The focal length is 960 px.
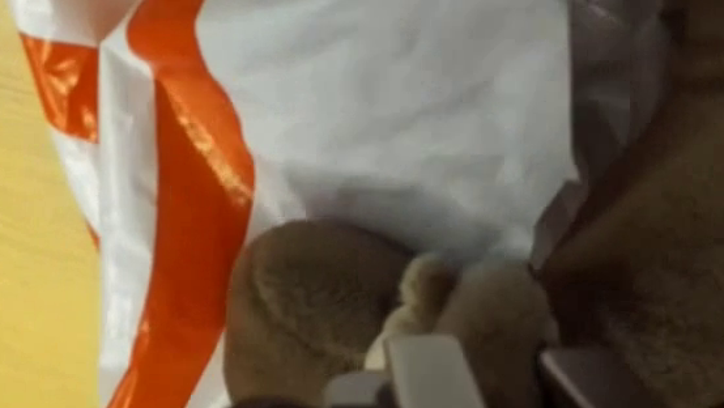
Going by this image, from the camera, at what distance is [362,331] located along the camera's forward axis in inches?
6.71

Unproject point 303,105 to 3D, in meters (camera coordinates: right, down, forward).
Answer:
(-0.011, -0.019, 0.183)

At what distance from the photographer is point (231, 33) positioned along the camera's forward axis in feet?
0.602

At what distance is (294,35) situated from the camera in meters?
0.180

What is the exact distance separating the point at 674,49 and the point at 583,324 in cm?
5.3

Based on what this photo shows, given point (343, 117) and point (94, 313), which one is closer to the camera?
point (343, 117)

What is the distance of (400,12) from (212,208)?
58 mm

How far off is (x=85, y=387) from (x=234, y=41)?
25.7 centimetres

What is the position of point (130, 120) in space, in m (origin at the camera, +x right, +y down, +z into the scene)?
(-0.049, -0.018, 0.199)

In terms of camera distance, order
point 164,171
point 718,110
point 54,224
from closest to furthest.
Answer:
point 718,110 < point 164,171 < point 54,224

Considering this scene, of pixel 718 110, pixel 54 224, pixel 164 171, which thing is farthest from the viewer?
pixel 54 224

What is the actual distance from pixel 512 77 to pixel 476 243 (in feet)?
0.103

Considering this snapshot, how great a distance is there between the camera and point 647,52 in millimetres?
187

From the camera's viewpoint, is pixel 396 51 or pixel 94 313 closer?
pixel 396 51

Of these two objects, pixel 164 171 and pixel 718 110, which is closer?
pixel 718 110

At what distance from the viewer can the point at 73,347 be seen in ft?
1.268

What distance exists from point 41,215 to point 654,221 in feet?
0.820

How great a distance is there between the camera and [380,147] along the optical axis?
0.597 ft

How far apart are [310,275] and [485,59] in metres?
0.051

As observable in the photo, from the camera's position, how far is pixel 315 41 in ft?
0.589

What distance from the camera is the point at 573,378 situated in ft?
0.429

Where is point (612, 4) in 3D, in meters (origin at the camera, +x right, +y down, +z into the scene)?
(0.048, -0.038, 0.191)

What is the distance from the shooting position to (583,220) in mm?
174
